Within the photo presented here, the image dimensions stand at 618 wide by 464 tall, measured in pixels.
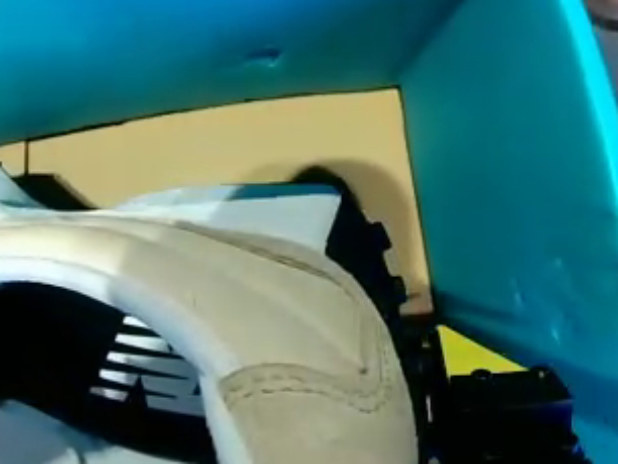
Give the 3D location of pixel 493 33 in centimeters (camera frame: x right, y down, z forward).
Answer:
(5.6, -6.2, 11.2)

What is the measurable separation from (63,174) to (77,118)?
0.03 meters

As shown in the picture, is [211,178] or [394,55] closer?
[394,55]

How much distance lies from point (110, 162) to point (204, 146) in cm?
5.2

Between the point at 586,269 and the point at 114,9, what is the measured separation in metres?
0.15

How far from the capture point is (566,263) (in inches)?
3.93

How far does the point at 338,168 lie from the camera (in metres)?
0.21

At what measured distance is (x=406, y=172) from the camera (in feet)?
0.69

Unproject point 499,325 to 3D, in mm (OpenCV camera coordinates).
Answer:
(69, 37, 145)

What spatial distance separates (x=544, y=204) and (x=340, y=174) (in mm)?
116

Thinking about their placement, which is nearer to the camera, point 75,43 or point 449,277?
point 75,43

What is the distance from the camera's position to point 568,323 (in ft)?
0.34

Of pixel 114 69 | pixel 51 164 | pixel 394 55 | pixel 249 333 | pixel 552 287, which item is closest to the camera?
pixel 249 333

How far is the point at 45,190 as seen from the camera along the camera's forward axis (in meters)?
0.20

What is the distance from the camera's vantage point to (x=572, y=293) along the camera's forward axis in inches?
3.90

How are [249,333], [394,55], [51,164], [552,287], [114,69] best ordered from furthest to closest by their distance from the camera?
[51,164]
[394,55]
[114,69]
[552,287]
[249,333]

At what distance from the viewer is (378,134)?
0.691ft

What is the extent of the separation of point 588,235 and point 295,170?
14.4 cm

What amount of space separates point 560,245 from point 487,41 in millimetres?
69

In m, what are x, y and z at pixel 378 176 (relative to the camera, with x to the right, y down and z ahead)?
(0.035, -0.028, 0.210)

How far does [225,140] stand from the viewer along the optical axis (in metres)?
0.20

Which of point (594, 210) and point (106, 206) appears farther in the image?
point (106, 206)

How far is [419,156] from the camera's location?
0.647ft
